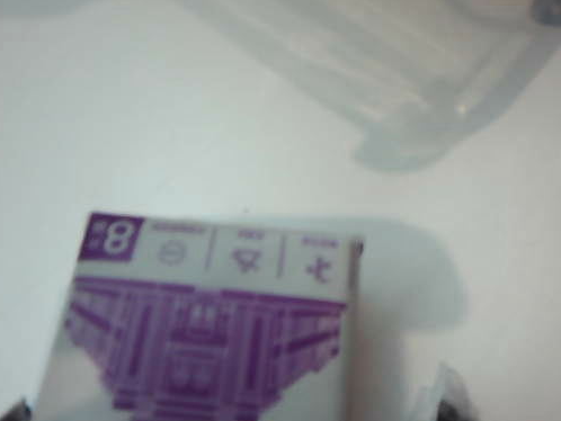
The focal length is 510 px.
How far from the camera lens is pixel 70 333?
8.9 cm

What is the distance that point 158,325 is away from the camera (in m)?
0.089

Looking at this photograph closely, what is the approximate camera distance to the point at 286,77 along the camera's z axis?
0.488 ft

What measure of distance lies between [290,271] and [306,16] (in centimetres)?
9.6

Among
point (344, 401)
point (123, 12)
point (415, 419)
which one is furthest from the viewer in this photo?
point (123, 12)

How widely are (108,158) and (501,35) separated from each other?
12.0 centimetres

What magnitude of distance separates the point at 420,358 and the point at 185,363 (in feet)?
0.186

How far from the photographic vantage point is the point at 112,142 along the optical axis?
0.140 metres

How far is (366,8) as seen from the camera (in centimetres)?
16.0

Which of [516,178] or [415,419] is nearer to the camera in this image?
[415,419]

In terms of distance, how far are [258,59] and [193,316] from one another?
0.089m

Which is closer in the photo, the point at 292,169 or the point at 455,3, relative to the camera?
the point at 292,169

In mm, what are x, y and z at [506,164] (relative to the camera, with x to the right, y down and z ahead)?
(60, -12, 136)

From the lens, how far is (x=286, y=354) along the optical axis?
87mm

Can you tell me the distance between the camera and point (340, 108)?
144mm

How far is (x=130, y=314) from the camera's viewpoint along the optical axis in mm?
90

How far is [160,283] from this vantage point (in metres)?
0.092

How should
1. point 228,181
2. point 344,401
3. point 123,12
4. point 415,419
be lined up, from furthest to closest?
point 123,12 > point 228,181 > point 415,419 > point 344,401

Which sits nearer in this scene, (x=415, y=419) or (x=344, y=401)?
(x=344, y=401)

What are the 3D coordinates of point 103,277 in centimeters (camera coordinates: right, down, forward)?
(-3.2, 1.2, 9.3)

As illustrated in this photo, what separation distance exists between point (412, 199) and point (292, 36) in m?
0.063

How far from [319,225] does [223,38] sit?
6.7 cm

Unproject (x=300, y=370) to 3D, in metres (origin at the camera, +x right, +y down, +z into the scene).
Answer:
(0.003, 0.027, 0.086)
